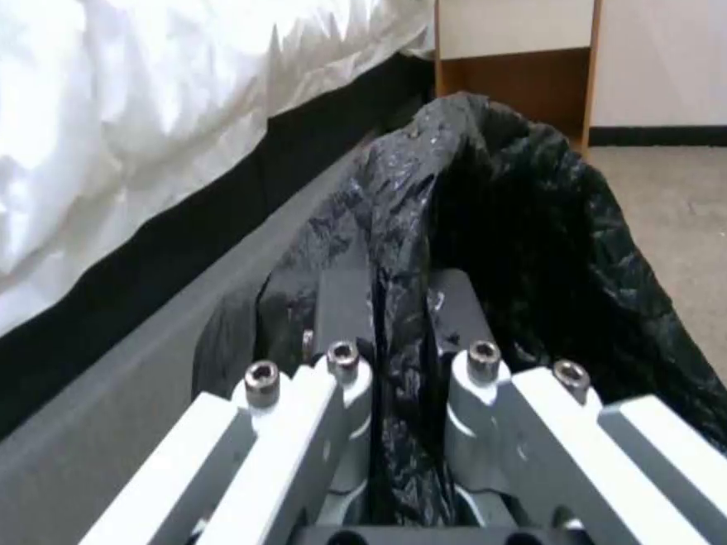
Q: Identify whichever of the surface at (387, 63) and the surface at (298, 126) lies farther from the camera.
(a) the surface at (298, 126)
(b) the surface at (387, 63)
A: b
Q: Distance of the surface at (65, 428) from the lens?
(a) 39.2 centimetres
(b) 64.3 centimetres
A: a
Q: How long would a straight line from the surface at (387, 63) to the surface at (65, 428) be?
(a) 92.7 centimetres
(b) 51.3 centimetres
A: a
Q: please estimate depth for the surface at (162, 81)
(a) 86.5 centimetres
(b) 41.4 centimetres
(c) 19.8 centimetres
A: b
Q: Estimate the distance from the camera to the surface at (22, 391).
(a) 63.3 centimetres
(b) 182.8 centimetres
(c) 37.2 centimetres
(d) 107.5 centimetres
A: c
Q: Checking: how far is the surface at (170, 80) from my camera right now?
(a) 42.1 centimetres
(b) 24.7 centimetres
(c) 8.5 centimetres
(d) 14.5 centimetres
A: a
Q: How far off is the surface at (7, 393) from whoever took this picture?
(a) 36.1 centimetres
(b) 24.2 centimetres
A: a
